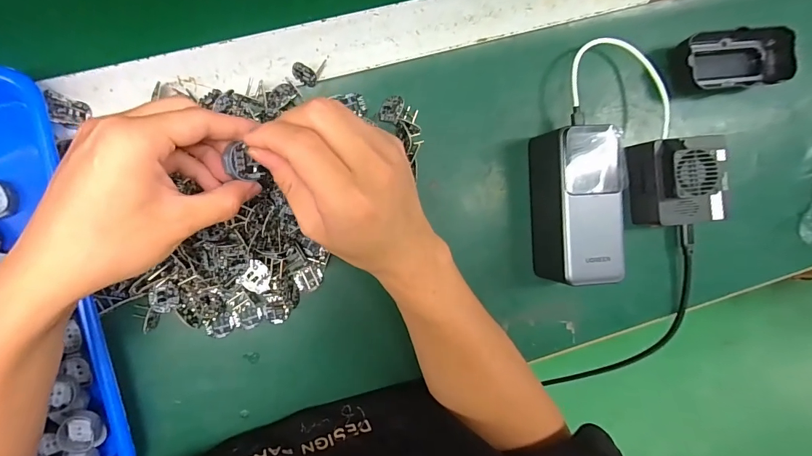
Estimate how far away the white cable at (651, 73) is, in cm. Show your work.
Edge pixels: (579, 48), (669, 137)
Actual size ≈ 11.4 cm
Size in the image = √((669 − 579)² + (137 − 48)²) = 127 px
Focal length ≈ 400 px
Depth = focal length × actual size ÷ size in the image = 400 × 11.4 ÷ 127 = 35.9 cm
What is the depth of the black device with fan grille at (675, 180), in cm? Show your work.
Edge pixels: (627, 180), (727, 180)
Actual size ≈ 9.1 cm
Size in the image = 727 − 627 = 100 px
Depth = focal length × actual size ÷ size in the image = 400 × 9.1 ÷ 100 = 36.4 cm
